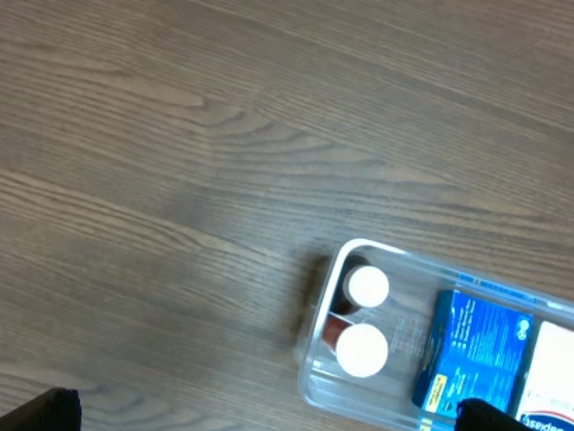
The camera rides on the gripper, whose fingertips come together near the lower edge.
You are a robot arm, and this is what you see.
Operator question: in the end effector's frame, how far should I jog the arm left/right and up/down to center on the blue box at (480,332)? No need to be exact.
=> 20 cm to the right; 17 cm down.
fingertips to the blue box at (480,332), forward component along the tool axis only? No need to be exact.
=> 27 cm.
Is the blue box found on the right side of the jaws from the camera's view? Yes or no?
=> Yes
